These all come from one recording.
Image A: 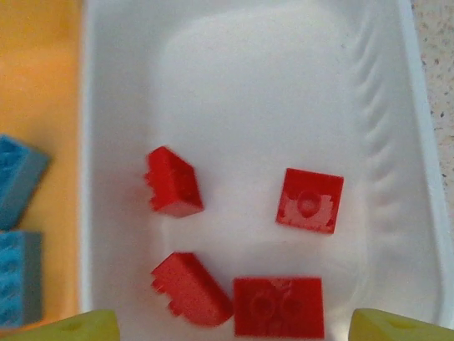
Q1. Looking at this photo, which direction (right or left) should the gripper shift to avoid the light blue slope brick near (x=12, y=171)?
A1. right

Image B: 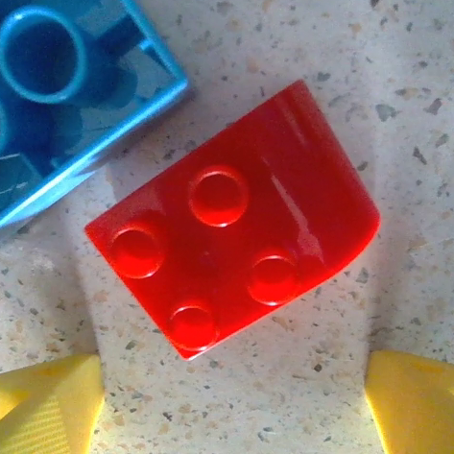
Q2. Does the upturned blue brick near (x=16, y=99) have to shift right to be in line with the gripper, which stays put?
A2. yes

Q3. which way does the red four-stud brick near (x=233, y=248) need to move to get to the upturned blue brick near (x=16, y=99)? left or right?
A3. left

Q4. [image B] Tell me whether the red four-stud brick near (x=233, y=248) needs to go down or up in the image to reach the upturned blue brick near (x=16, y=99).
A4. up

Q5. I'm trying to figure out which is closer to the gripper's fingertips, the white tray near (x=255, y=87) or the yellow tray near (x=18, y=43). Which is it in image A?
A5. white tray

